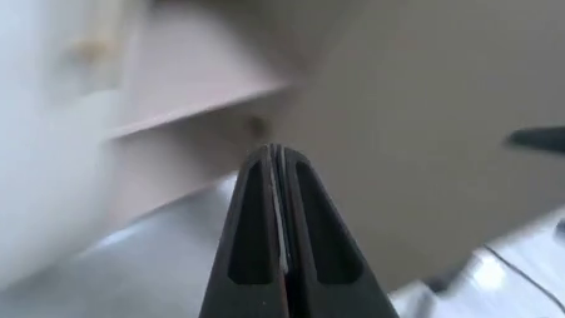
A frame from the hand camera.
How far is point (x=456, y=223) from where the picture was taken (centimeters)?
67.1
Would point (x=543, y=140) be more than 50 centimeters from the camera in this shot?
No.
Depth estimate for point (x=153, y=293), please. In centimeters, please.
76.9
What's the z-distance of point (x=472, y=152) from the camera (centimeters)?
61.5
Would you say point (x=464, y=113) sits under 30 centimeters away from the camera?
No.
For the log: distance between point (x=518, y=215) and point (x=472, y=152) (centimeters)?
10.8
